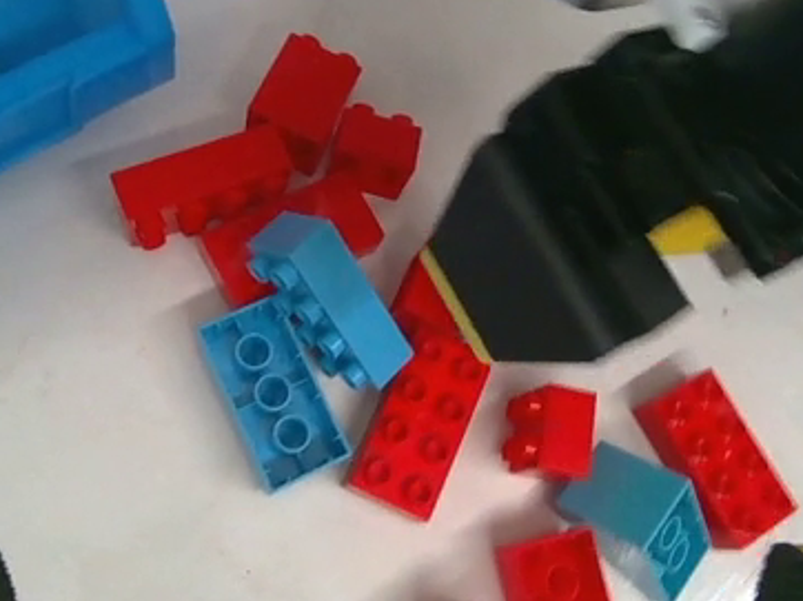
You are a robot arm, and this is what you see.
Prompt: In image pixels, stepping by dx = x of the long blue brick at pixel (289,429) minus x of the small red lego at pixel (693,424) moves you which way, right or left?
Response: left

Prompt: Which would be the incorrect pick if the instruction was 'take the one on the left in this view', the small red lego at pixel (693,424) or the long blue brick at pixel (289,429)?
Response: the small red lego

